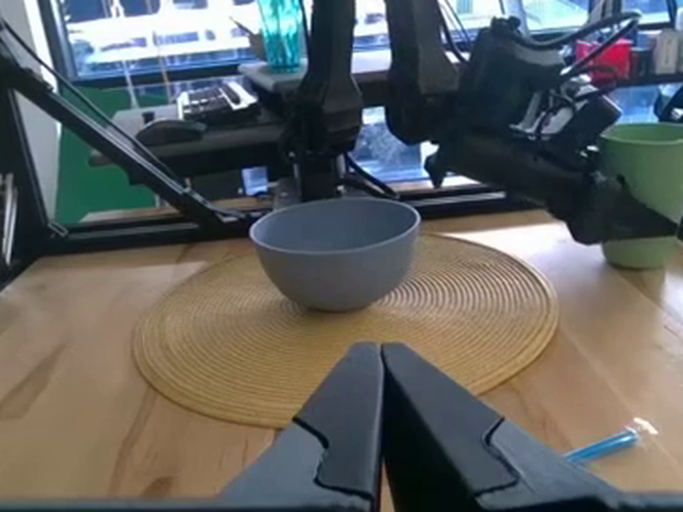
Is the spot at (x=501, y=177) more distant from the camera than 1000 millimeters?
no
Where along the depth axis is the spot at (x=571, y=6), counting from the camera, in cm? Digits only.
344
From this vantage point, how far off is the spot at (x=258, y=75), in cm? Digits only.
130
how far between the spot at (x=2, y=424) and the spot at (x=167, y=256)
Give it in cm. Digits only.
32
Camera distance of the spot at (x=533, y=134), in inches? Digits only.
21
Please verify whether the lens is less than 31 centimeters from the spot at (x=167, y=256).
no
